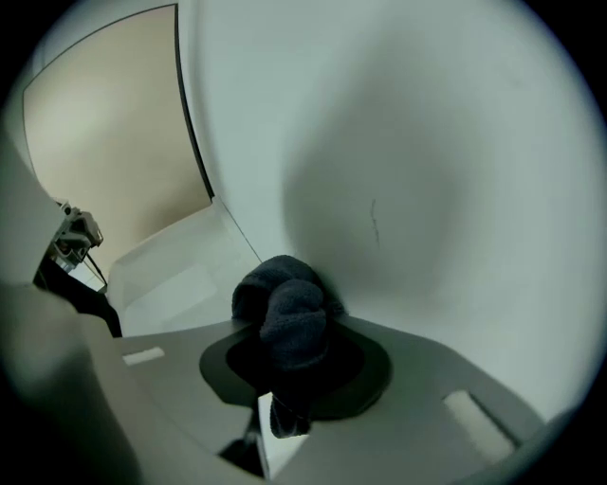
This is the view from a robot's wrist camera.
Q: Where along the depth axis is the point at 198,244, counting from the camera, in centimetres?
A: 39.8 centimetres
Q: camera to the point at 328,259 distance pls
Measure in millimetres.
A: 108 millimetres
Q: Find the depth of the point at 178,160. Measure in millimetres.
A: 519 millimetres
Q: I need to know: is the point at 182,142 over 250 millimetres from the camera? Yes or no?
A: yes
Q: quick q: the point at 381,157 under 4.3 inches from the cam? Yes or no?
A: yes
